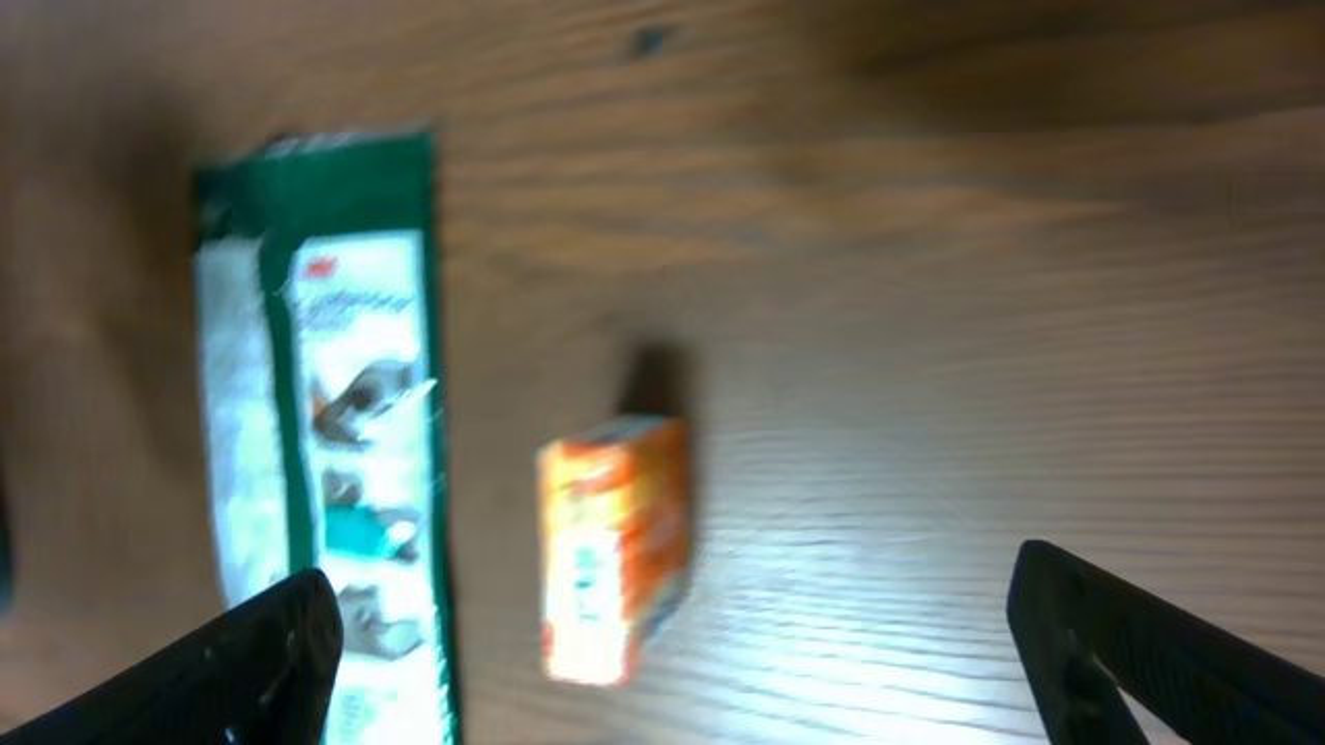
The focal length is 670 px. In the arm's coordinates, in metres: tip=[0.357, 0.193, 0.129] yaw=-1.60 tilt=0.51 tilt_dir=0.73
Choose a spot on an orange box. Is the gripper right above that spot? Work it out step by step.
Orange box: at (613, 477)
Spot straight below the gripper: (809, 450)
Gap right in the image ≈ -0.048 m
Gap up in the image ≈ -0.002 m
Image right, in the arm's axes = (cos(yaw), sin(yaw)) = (cos(-1.60), sin(-1.60)) = (-0.029, -1.000)
Image up, in the arm's axes = (-sin(yaw), cos(yaw)) = (1.000, -0.029)
Move = gap right × image right + gap up × image up = -0.048 × (-0.029, -1.000) + (-0.002) × (1.000, -0.029) = (-0.001, 0.048) m
Goal = tip + move = (0.357, 0.193) + (-0.001, 0.048) = (0.356, 0.241) m
Length of the move = √((-0.001)² + 0.048²) = 0.048 m
Lined up (within 0.02 m)? 0.048 ≥ 0.02, so no
